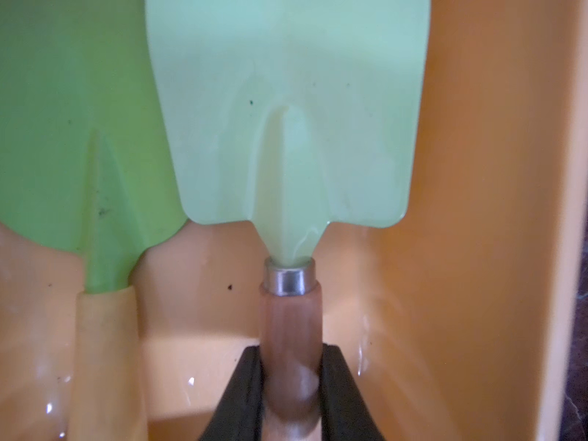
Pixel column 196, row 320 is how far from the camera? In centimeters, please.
10.2 cm
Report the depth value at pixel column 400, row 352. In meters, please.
0.095 m
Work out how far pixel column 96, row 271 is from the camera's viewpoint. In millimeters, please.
83 mm
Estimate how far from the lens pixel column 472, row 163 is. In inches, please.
2.4 in
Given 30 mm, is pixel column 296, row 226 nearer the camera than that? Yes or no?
No
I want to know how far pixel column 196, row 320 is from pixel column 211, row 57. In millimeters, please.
89 mm
